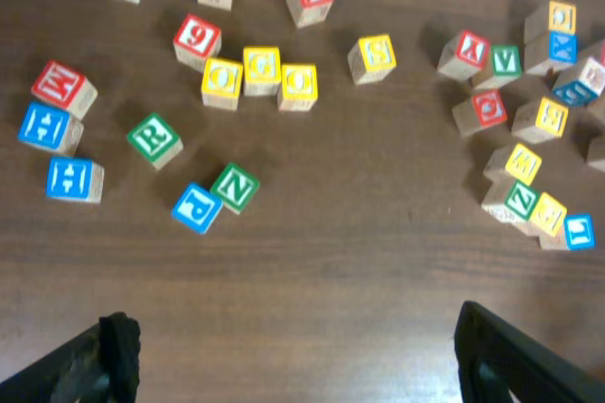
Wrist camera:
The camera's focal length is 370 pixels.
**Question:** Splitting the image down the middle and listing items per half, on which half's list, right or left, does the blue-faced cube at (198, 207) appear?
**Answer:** Left.

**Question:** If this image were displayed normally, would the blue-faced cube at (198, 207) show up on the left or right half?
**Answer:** Left.

